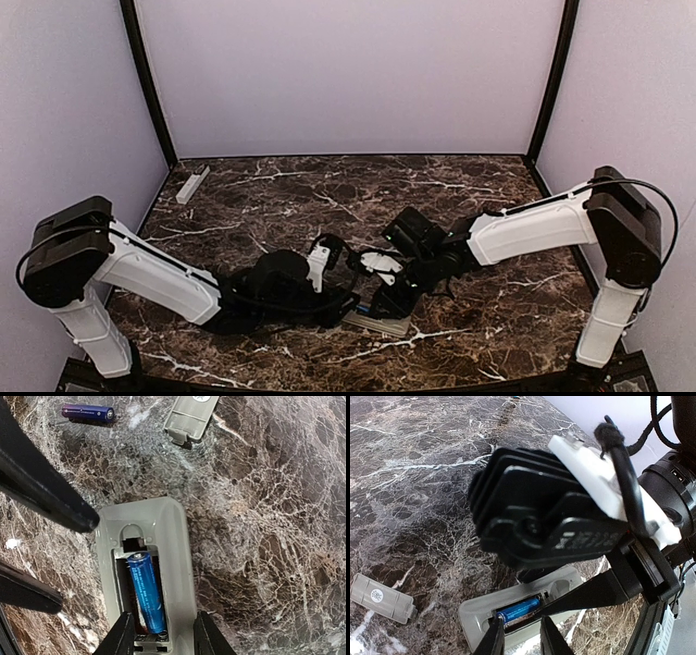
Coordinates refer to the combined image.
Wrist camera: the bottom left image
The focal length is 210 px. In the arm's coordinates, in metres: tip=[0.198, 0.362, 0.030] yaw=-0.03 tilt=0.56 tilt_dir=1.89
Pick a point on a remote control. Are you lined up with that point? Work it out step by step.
Remote control: at (177, 544)
Where the gripper would land: (165, 621)
Error right in the picture ≈ 0.006 m
Error up in the picture ≈ 0.038 m
Picture right, in the arm's axes = (cos(yaw), sin(yaw)) = (cos(-0.03), sin(-0.03)) = (1.000, -0.030)
Picture up, in the arm's axes = (-sin(yaw), cos(yaw)) = (0.030, 1.000)
Move = error right * picture right + error up * picture up = 0.006 * (1.000, -0.030) + 0.038 * (0.030, 1.000) = (0.007, 0.038) m
Target = tip + move = (0.198, 0.362) + (0.007, 0.038) = (0.205, 0.400) m
Distance to move = sqrt(0.007^2 + 0.038^2) = 0.039 m
Lined up (within 0.02 m)? 0.039 >= 0.02, so no
